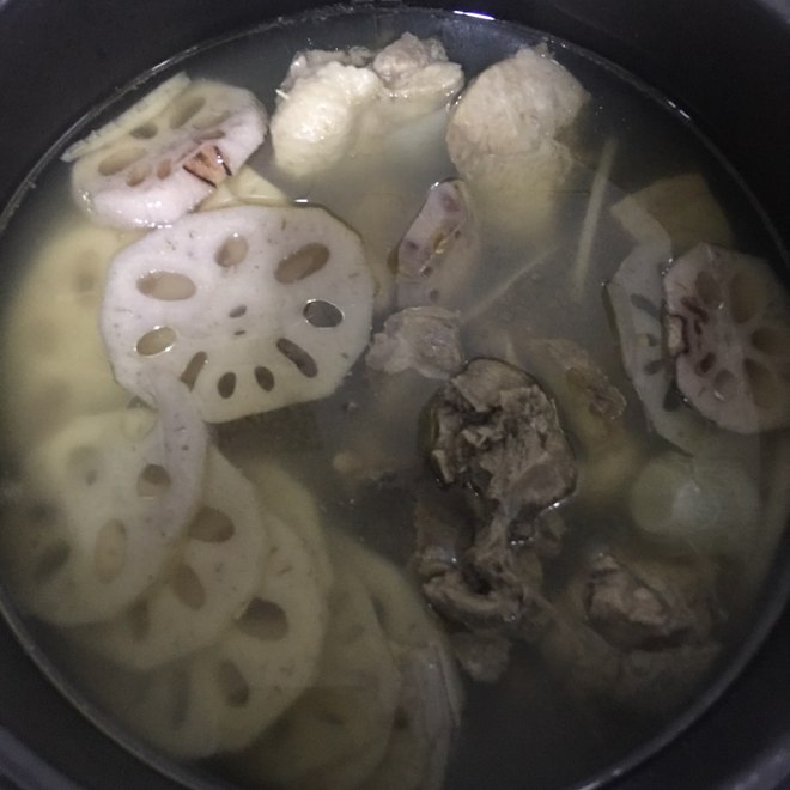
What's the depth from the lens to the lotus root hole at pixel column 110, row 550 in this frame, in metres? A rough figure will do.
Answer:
0.36 metres
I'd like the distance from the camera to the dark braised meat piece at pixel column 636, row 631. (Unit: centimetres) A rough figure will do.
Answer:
34 centimetres
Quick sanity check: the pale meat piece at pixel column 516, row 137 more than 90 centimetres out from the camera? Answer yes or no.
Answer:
no
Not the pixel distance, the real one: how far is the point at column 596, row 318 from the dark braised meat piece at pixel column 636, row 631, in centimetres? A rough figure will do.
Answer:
9 centimetres
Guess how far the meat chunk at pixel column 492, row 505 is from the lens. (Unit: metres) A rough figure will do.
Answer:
0.35 metres
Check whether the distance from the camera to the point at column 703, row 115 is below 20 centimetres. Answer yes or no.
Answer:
no
